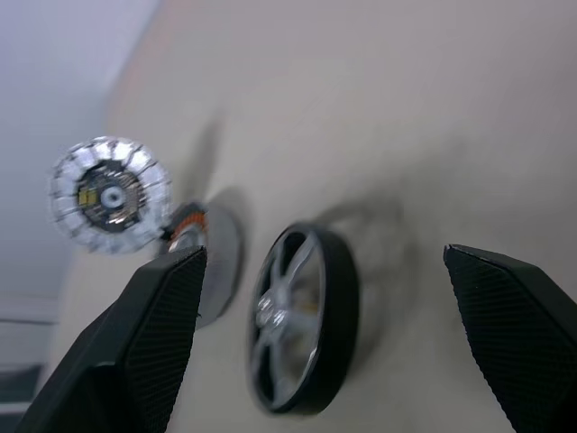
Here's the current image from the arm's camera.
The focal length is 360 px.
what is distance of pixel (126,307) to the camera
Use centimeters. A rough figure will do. About 7cm.
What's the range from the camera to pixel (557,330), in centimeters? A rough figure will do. The camera is 6cm from pixel (557,330).
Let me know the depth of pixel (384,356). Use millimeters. Looks like 138mm.
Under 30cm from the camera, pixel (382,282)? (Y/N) Y
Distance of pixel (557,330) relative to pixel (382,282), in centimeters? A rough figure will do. Approximately 9cm.
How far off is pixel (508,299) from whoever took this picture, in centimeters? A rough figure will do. Pixel (508,299) sits about 7cm away.
